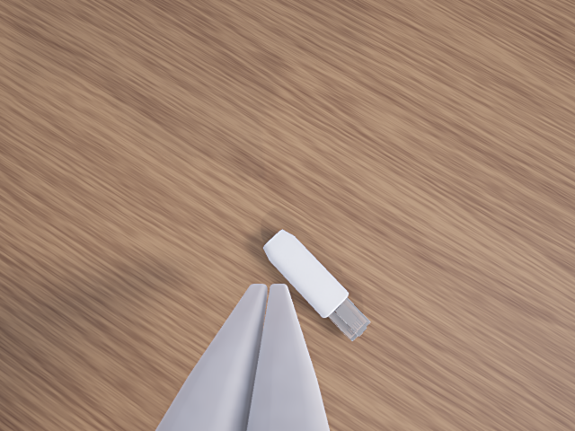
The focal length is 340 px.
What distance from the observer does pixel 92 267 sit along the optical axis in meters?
0.159

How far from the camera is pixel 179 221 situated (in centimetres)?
16.5

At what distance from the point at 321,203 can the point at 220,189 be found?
50mm

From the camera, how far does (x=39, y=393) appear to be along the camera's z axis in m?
0.147

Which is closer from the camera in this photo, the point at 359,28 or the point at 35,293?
the point at 35,293

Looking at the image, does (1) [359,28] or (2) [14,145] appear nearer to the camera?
(2) [14,145]

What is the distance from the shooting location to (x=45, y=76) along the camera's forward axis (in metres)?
0.179

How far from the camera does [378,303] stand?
0.526 feet

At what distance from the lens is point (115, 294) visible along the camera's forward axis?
0.157 m

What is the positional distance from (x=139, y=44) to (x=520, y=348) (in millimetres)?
244

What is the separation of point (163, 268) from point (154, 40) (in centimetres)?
12.3

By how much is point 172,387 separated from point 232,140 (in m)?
0.118

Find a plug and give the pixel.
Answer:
(315,284)

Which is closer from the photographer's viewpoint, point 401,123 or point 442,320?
point 442,320

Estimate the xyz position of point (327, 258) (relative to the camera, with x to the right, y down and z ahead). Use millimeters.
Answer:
(19, 20, 164)

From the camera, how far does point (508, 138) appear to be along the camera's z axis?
0.596 ft

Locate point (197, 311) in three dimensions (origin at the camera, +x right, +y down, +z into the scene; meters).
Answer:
(-0.041, 0.044, 0.157)

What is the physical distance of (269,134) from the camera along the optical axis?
0.177 metres
